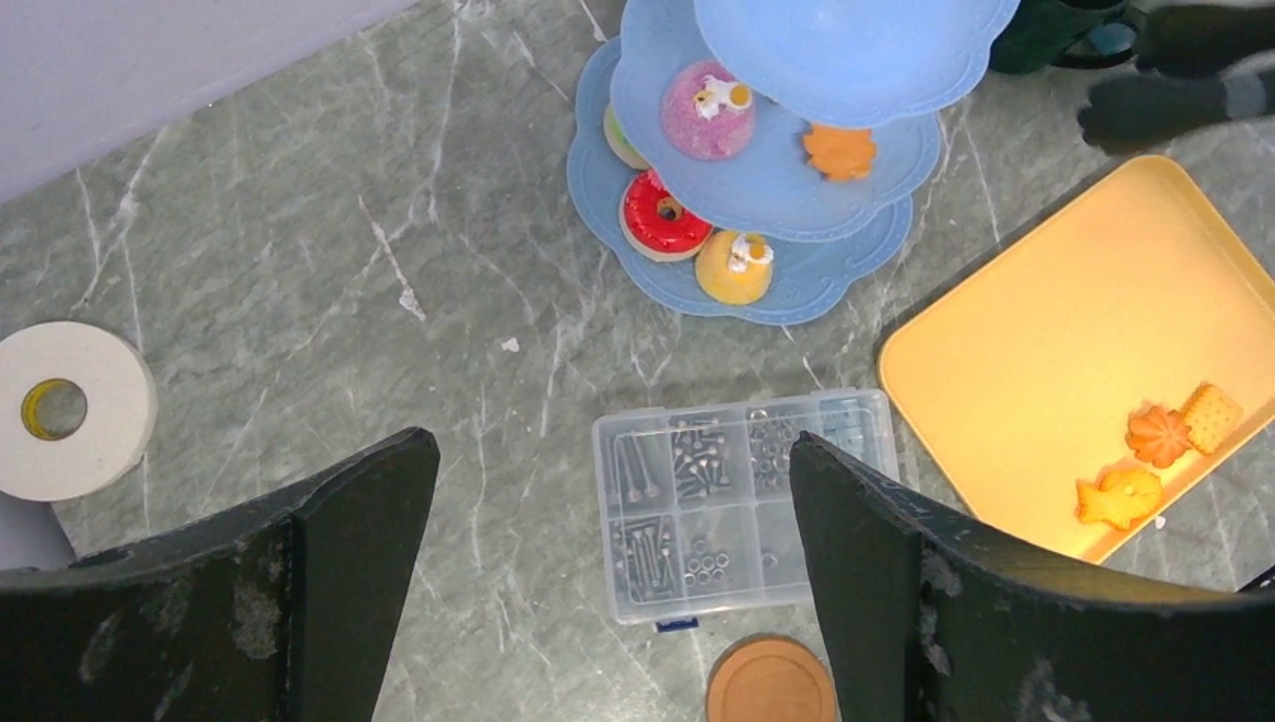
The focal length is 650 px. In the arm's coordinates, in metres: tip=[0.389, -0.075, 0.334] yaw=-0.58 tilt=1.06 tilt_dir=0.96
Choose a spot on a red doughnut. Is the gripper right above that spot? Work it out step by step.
Red doughnut: pixel (662, 226)
Spot straight below the gripper: (602, 464)
Error right in the image ≈ 0.038 m
Error up in the image ≈ 0.165 m
Image right, in the arm's axes = (cos(yaw), sin(yaw)) = (cos(-0.58), sin(-0.58)) = (0.836, -0.548)
Image up, in the arm's axes = (-sin(yaw), cos(yaw)) = (0.548, 0.836)
Move = error right × image right + error up × image up = 0.038 × (0.836, -0.548) + 0.165 × (0.548, 0.836) = (0.122, 0.117) m
Target = tip + move = (0.389, -0.075) + (0.122, 0.117) = (0.511, 0.042) m
Length of the move = √(0.122² + 0.117²) = 0.169 m
Lined up (within 0.02 m)? 0.169 ≥ 0.02, so no
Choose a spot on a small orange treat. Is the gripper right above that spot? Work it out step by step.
Small orange treat: pixel (842, 149)
Spot straight below the gripper: (602, 464)
Error right in the image ≈ 0.137 m
Error up in the image ≈ 0.182 m
Image right, in the arm's axes = (cos(yaw), sin(yaw)) = (cos(-0.58), sin(-0.58)) = (0.836, -0.548)
Image up, in the arm's axes = (-sin(yaw), cos(yaw)) = (0.548, 0.836)
Move = error right × image right + error up × image up = 0.137 × (0.836, -0.548) + 0.182 × (0.548, 0.836) = (0.214, 0.077) m
Target = tip + move = (0.389, -0.075) + (0.214, 0.077) = (0.603, 0.002) m
Length of the move = √(0.214² + 0.077²) = 0.227 m
Lined up (within 0.02 m)? 0.227 ≥ 0.02, so no
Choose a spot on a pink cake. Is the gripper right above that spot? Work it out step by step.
Pink cake: pixel (705, 113)
Spot straight below the gripper: (602, 464)
Error right in the image ≈ 0.052 m
Error up in the image ≈ 0.186 m
Image right, in the arm's axes = (cos(yaw), sin(yaw)) = (cos(-0.58), sin(-0.58)) = (0.836, -0.548)
Image up, in the arm's axes = (-sin(yaw), cos(yaw)) = (0.548, 0.836)
Move = error right × image right + error up × image up = 0.052 × (0.836, -0.548) + 0.186 × (0.548, 0.836) = (0.145, 0.127) m
Target = tip + move = (0.389, -0.075) + (0.145, 0.127) = (0.534, 0.052) m
Length of the move = √(0.145² + 0.127²) = 0.193 m
Lined up (within 0.02 m)? 0.193 ≥ 0.02, so no
